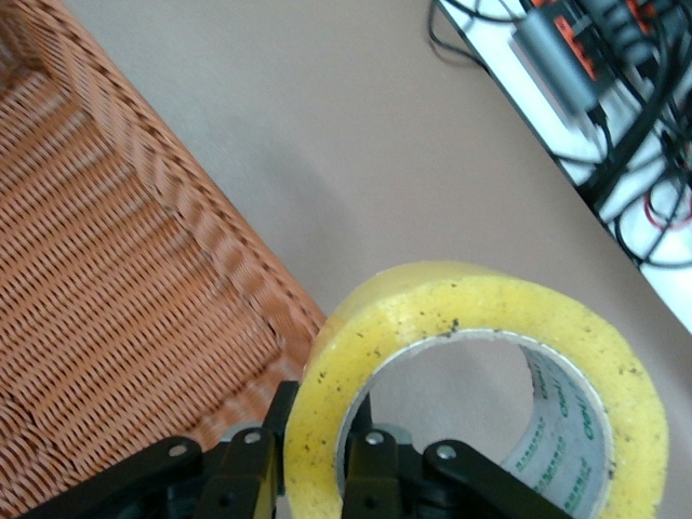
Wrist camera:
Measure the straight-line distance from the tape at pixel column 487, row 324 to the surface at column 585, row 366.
My estimate is 2.9 cm.
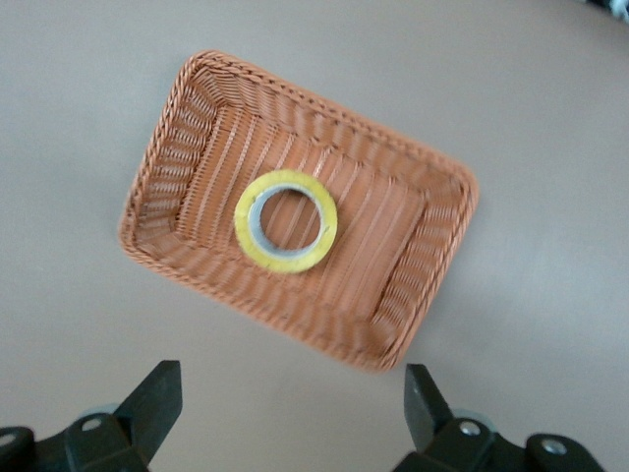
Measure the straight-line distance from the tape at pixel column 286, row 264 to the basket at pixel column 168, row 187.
My estimate is 16.7 cm.
